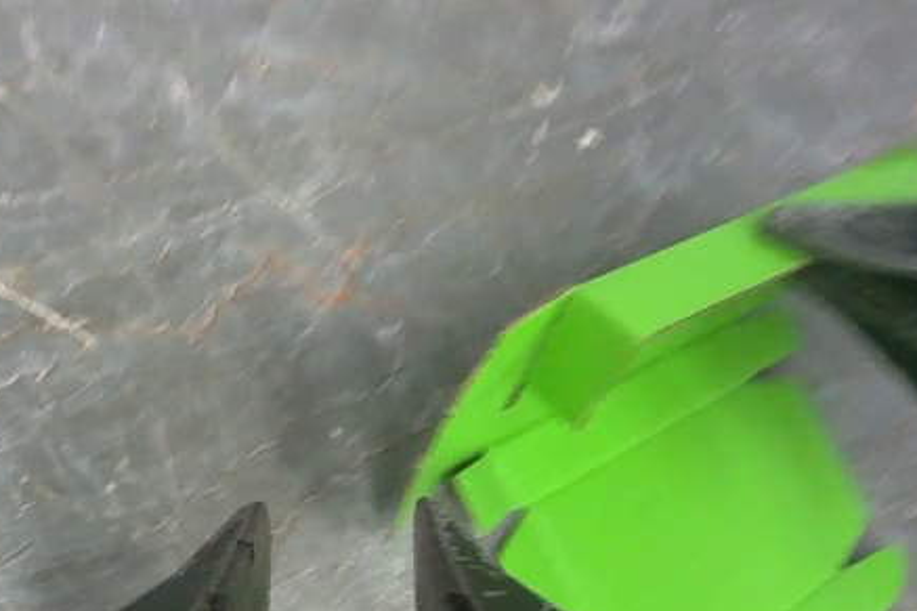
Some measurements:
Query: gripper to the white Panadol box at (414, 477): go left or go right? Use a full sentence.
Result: I can't answer that: there isn't a white Panadol box in the photo.
